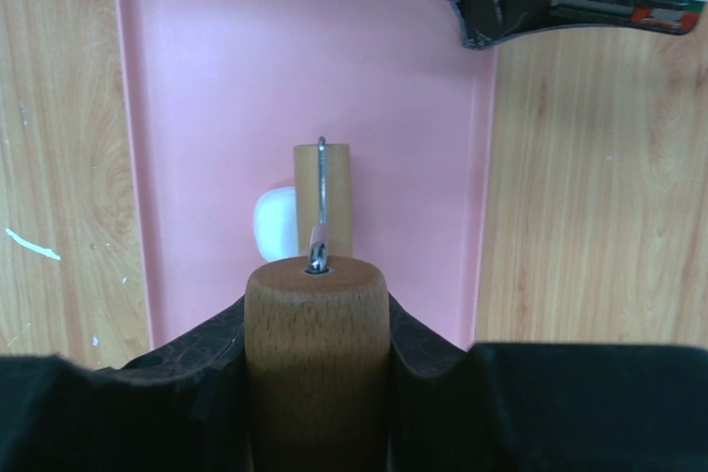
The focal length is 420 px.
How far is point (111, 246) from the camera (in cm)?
26.3
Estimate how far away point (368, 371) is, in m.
0.08
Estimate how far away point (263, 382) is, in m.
0.08
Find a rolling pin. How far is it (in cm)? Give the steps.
Location: (317, 322)
Edges: (244, 307), (388, 303)
Apparent span = sqrt((388 - 244)**2 + (307 - 303)**2) = 144 px
Physical span ~ 3.0 cm
Distance from the camera = focal length * physical span / apparent span = 420 * 3.0 / 144 = 8.8 cm
